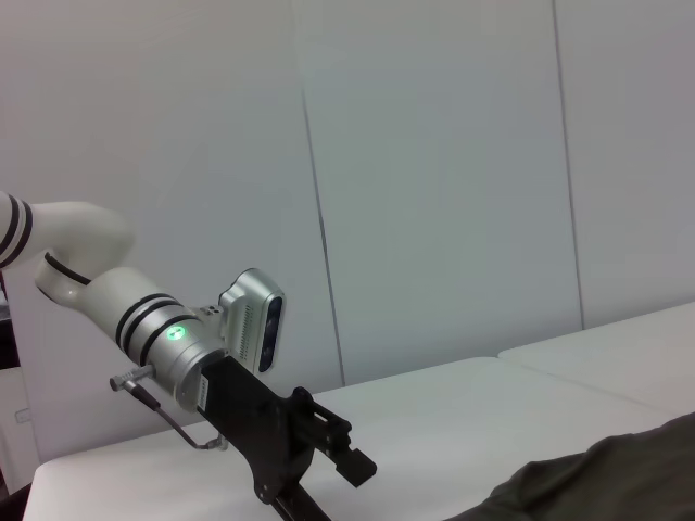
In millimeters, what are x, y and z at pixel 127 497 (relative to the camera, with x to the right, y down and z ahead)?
(-209, 217, 614)

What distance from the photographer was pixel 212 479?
24.80 inches

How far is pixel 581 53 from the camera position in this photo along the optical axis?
1.019 metres

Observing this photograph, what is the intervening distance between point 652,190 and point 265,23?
665mm

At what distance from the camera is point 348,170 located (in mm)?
933

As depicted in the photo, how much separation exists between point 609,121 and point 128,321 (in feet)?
2.728

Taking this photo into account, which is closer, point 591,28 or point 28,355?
point 28,355

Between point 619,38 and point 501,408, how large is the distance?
2.135ft

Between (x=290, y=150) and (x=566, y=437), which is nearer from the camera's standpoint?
(x=566, y=437)

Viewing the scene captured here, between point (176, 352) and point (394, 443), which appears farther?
point (394, 443)

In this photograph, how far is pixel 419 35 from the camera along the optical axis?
942mm

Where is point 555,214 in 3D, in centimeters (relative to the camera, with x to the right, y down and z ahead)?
(31.5, -7.6, 103.3)

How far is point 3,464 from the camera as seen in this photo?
46.18 inches

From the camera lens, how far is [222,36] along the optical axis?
2.823 feet

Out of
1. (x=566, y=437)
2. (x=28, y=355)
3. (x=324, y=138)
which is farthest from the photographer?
(x=324, y=138)

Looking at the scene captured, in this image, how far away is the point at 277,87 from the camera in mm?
890

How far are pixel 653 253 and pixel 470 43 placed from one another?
459mm

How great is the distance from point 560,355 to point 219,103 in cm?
56.9

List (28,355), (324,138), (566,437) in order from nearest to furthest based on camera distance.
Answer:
(566,437)
(28,355)
(324,138)

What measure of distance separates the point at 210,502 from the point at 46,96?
53.0 centimetres

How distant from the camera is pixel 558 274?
1043 millimetres

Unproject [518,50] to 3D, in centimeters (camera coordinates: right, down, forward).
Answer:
(24.5, -31.7, 98.8)

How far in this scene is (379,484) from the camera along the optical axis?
56.5 cm
